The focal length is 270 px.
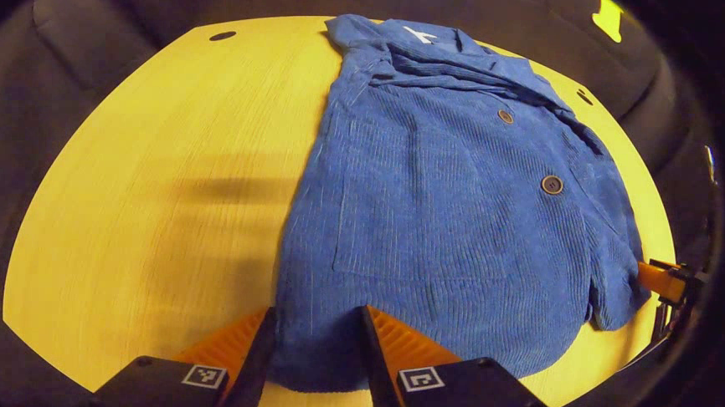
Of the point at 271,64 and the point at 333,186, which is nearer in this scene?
the point at 333,186

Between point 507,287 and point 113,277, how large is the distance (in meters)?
0.300

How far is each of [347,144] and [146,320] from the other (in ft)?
0.735

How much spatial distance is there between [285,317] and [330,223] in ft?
0.250

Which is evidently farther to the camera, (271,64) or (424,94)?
(271,64)

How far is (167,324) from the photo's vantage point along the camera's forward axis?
0.126 m

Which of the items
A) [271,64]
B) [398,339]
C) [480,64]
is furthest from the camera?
[480,64]

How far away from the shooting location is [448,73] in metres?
0.294

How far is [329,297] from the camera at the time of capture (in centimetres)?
14.8

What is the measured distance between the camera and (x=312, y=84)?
11.23 inches

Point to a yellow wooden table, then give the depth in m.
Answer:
[144, 189], 0.182 m

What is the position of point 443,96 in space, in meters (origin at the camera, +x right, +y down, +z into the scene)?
(0.098, -0.141, 0.281)

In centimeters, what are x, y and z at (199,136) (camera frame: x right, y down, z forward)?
(-15.8, -7.9, 22.3)

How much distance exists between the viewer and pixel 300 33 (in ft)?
1.293

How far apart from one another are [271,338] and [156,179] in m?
0.193

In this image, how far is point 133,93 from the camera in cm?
27.3

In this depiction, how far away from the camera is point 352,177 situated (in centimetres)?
20.3

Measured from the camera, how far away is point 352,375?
4.85 inches

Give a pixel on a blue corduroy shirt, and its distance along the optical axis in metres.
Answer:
(454, 206), 0.200 metres
